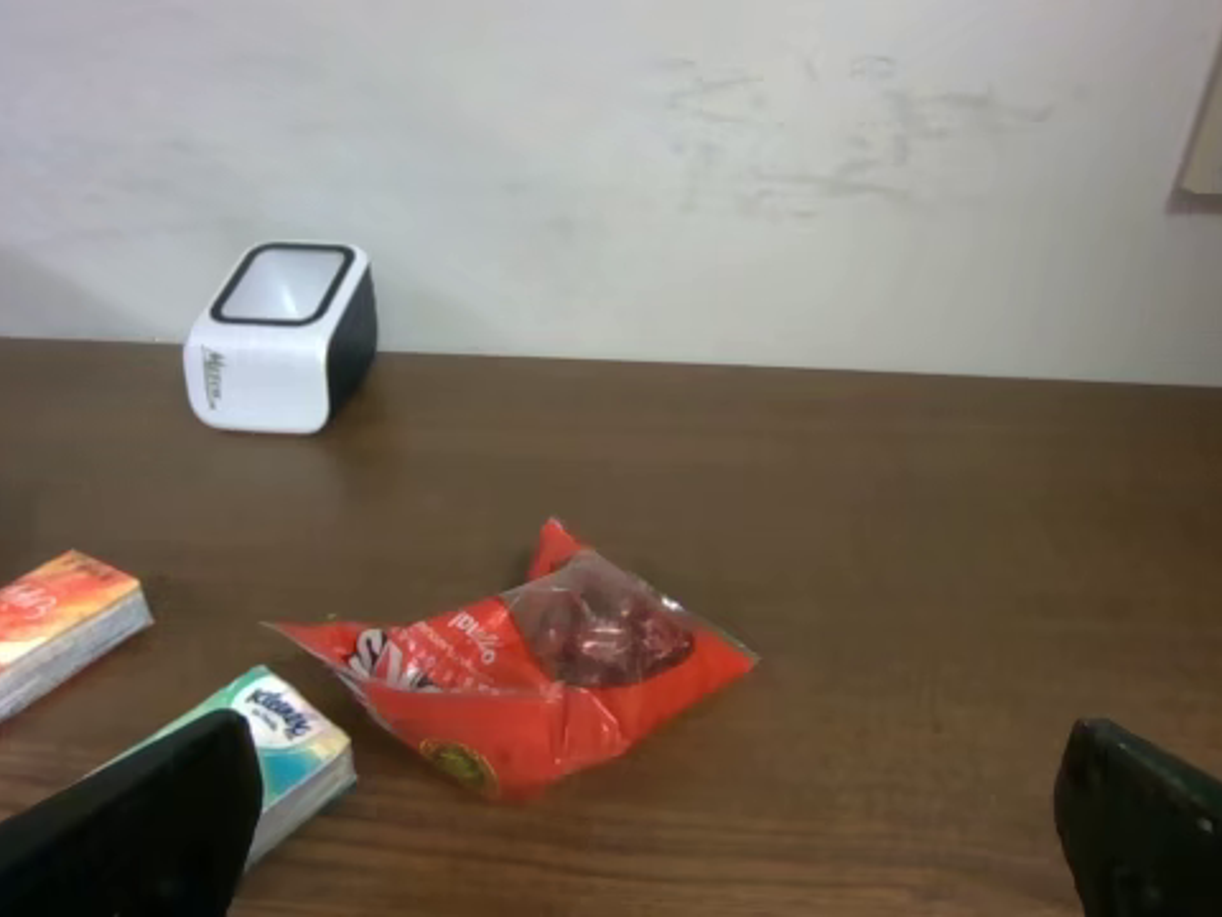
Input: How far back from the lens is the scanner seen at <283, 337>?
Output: 50.2 centimetres
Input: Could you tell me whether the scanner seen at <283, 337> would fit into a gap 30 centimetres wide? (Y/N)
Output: Y
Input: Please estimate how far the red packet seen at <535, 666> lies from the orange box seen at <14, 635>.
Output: 20.4 centimetres
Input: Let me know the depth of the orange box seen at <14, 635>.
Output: 31.6 centimetres
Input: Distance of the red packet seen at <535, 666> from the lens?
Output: 30.6 centimetres
